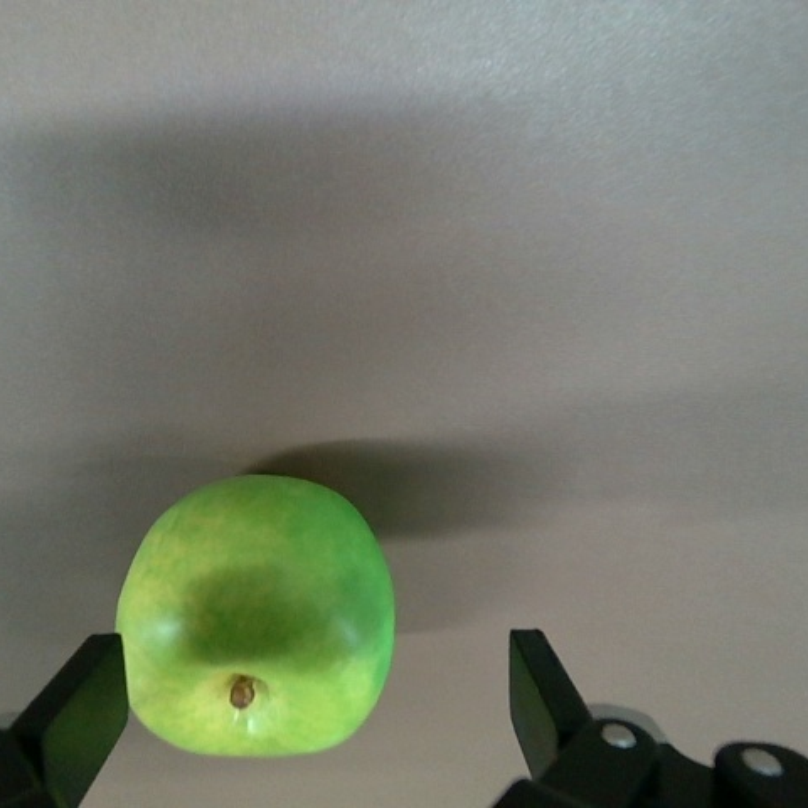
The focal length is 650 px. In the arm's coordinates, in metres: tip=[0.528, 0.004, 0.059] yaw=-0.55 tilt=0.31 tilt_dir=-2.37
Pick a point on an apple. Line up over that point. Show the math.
Apple: at (256, 613)
Going straight down, the gripper lands at: (320, 629)
Error right in the image ≈ -0.016 m
Error up in the image ≈ 0.005 m
Image right, in the arm's axes = (cos(yaw), sin(yaw)) = (cos(-0.55), sin(-0.55)) = (0.853, -0.523)
Image up, in the arm's axes = (-sin(yaw), cos(yaw)) = (0.523, 0.853)
Move = error right × image right + error up × image up = -0.016 × (0.853, -0.523) + 0.005 × (0.523, 0.853) = (-0.011, 0.013) m
Goal = tip + move = (0.528, 0.004) + (-0.011, 0.013) = (0.517, 0.017) m
Length of the move = √((-0.011)² + 0.013²) = 0.017 m
Lined up before the move (within 0.02 m)? 0.017 < 0.02, so yes
